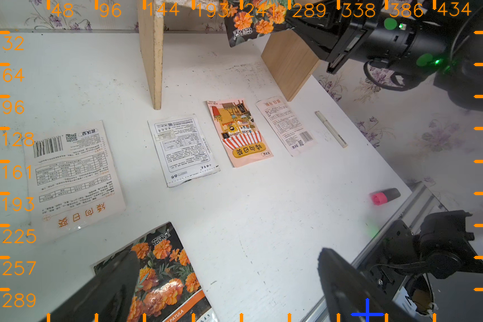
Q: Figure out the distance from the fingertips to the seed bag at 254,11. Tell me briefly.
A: About 11.3 in.
